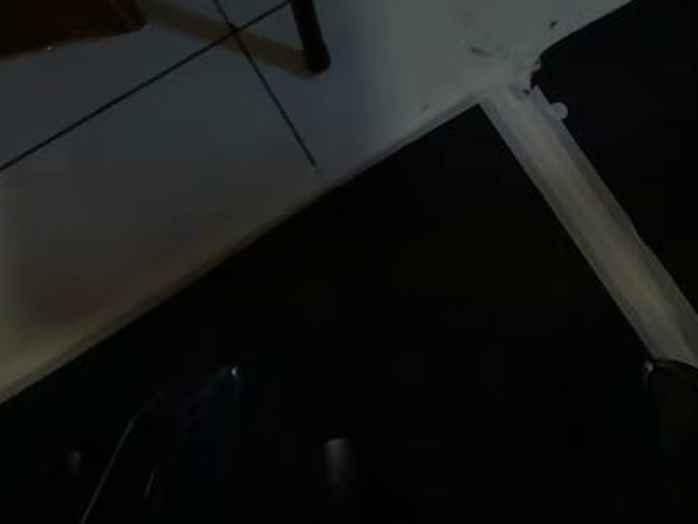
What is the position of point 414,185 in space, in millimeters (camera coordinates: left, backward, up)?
(-69, -707, 77)

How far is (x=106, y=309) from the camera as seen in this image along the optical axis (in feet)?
2.344

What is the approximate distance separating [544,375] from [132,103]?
1.667ft

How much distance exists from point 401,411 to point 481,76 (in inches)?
13.98

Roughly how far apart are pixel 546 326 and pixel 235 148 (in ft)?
1.205

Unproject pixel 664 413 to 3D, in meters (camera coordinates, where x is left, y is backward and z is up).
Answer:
(-0.048, -0.101, -0.023)

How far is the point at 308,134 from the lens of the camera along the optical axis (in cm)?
72.2

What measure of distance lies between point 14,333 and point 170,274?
0.554ft

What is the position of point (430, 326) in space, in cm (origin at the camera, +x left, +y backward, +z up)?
(-8.3, -68.7, -6.6)

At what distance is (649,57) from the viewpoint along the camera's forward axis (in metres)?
0.706

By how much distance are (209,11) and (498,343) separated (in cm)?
46.0

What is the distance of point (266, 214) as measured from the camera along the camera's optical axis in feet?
2.347

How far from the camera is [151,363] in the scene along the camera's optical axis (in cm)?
70.5

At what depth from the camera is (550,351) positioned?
67.3 cm

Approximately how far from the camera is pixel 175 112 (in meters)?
0.733

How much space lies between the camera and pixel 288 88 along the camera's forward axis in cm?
72.9

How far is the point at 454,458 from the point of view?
2.189ft

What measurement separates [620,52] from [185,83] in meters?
0.455
